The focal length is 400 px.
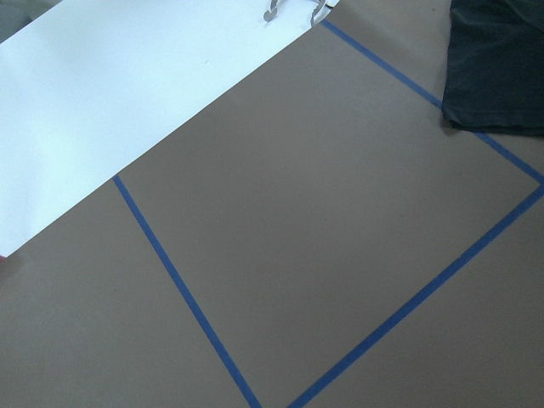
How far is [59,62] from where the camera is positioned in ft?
2.97

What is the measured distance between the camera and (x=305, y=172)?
0.52 metres

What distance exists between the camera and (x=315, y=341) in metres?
0.43

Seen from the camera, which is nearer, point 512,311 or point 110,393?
point 512,311

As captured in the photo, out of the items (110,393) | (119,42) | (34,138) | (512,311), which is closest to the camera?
(512,311)

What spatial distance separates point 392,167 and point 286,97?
192 millimetres

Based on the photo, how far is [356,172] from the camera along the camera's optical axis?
50.3cm

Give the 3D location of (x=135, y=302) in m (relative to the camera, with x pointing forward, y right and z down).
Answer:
(0.495, -0.171, 0.120)

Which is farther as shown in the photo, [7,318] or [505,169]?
[7,318]

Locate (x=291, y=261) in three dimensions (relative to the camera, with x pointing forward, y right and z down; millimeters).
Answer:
(472, 23, 66)

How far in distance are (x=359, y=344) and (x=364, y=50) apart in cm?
41.5

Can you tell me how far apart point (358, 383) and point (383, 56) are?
439mm

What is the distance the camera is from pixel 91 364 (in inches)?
18.67

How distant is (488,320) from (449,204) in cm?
13.2

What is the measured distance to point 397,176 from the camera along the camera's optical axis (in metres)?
0.49

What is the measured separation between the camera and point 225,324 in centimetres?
45.8

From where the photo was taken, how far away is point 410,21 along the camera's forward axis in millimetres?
589

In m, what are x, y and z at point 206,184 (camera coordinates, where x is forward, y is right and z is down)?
(0.547, -0.092, -0.031)

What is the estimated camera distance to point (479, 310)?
1.328 ft

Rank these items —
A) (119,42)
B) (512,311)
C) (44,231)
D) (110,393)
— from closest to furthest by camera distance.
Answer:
(512,311), (110,393), (44,231), (119,42)

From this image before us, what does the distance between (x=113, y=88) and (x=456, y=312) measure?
29.82 inches

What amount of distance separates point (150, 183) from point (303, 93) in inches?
10.17

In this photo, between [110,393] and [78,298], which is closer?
[110,393]
